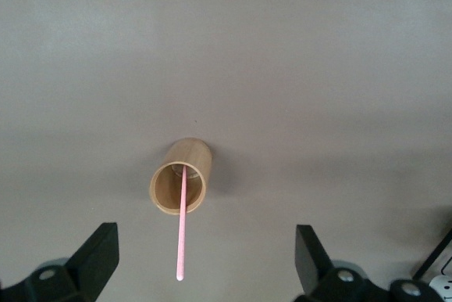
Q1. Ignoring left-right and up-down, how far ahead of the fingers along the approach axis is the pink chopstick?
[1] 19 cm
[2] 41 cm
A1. 1

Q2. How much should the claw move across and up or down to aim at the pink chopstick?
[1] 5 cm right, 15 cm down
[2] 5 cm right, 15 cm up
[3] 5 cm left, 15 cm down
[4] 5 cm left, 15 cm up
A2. 3

